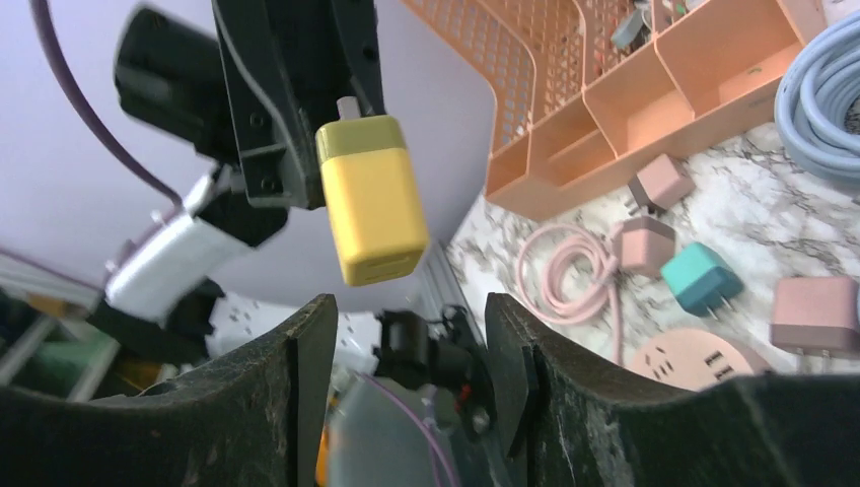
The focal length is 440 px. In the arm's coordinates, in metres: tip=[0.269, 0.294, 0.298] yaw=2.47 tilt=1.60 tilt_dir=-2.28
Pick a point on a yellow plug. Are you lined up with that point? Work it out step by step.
Yellow plug: pixel (377, 222)
Where the gripper would land if it went straight down: (819, 444)
Offset right in the image ≈ 0.024 m (as if seen from straight overhead; perspective puts the point's pixel left of the landing spot)
Offset up in the image ≈ 0.001 m
Image right, in the arm's axes = (cos(yaw), sin(yaw)) = (cos(2.47), sin(2.47)) = (-0.783, 0.622)
Image up, in the arm's axes = (-sin(yaw), cos(yaw)) = (-0.622, -0.783)
Move = offset right × image right + offset up × image up = 0.024 × (-0.783, 0.622) + 0.001 × (-0.622, -0.783) = (-0.019, 0.014) m
New position = tip + move = (0.269, 0.294) + (-0.019, 0.014) = (0.250, 0.308) m
Distance to move = √((-0.019)² + 0.014²) = 0.024 m
Lined up (within 0.02 m)? 0.024 ≥ 0.02, so no
